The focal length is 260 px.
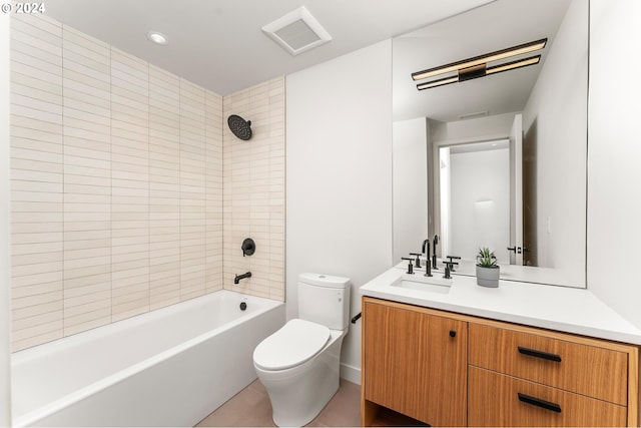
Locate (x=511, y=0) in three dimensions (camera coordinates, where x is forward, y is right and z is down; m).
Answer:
(1.45, 1.06, -1.18)

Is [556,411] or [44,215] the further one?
[44,215]

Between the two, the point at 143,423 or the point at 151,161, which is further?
the point at 151,161

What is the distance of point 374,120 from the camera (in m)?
1.92

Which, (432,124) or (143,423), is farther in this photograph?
(432,124)

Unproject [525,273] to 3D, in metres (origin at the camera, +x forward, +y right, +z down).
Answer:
(1.51, 1.18, 0.34)

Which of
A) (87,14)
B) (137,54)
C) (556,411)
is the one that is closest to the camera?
(556,411)

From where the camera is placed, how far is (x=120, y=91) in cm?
195

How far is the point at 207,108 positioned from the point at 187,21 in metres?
0.99

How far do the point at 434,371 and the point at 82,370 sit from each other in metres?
2.08

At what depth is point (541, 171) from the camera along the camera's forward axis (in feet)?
4.86

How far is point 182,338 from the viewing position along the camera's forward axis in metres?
2.21

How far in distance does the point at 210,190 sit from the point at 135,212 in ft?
2.33

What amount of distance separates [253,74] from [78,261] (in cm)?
193

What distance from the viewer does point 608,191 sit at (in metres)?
1.08

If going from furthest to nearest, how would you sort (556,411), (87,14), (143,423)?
(87,14) > (143,423) > (556,411)

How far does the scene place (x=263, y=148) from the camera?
246cm

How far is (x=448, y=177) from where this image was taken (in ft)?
5.66

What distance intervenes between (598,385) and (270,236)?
2.11m

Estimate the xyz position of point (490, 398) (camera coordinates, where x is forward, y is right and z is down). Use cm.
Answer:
(109, 71, 77)

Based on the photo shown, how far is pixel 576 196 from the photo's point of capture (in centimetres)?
131

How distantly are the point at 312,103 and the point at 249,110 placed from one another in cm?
72

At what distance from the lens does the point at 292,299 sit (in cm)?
231
